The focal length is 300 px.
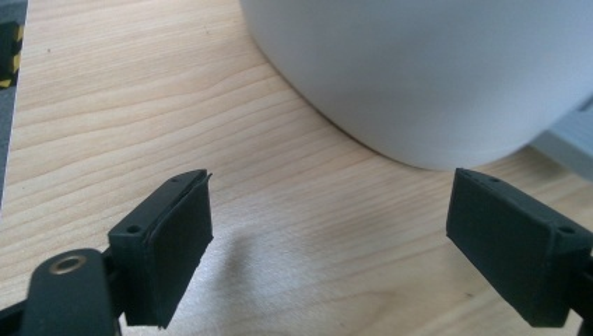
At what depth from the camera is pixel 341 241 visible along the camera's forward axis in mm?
122

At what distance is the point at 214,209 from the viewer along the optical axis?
129 mm

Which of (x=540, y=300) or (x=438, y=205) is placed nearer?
(x=540, y=300)

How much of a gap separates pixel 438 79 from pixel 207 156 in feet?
0.33

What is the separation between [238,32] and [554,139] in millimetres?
165

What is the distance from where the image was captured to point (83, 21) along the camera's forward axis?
189mm

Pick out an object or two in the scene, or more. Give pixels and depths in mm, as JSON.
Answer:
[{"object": "white bin", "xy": [434, 77], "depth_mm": 97}]

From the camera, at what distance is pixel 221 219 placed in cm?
12.7

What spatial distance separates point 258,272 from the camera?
0.384ft

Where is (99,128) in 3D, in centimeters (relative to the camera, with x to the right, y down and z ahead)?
(-9.8, -2.0, 15.0)

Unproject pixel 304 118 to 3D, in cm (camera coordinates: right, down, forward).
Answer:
(0.4, -2.5, 15.2)

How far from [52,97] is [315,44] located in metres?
0.14

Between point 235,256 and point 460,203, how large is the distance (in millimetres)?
83

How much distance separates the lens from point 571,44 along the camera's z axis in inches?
3.14

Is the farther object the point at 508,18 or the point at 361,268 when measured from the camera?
the point at 361,268

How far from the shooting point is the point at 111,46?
17.8 centimetres

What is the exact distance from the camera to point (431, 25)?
0.09m

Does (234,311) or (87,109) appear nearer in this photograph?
(234,311)
